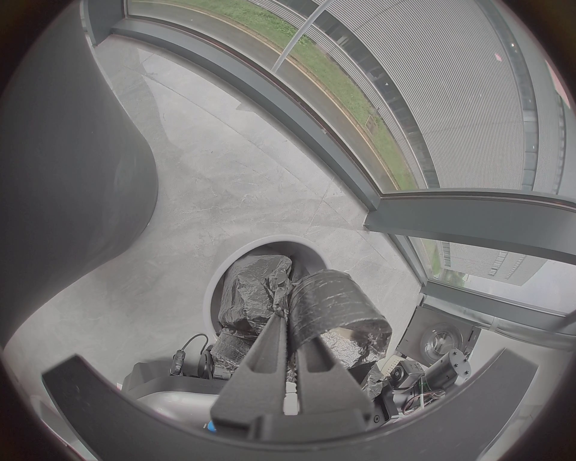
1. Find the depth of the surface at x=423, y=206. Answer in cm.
45.4 cm.
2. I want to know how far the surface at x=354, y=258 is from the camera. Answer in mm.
647 mm.
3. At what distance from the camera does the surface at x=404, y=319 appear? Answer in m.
1.233 m.
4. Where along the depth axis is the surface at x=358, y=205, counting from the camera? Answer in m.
0.617 m.
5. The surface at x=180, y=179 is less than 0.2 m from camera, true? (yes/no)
No.
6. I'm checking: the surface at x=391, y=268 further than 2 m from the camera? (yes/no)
No.
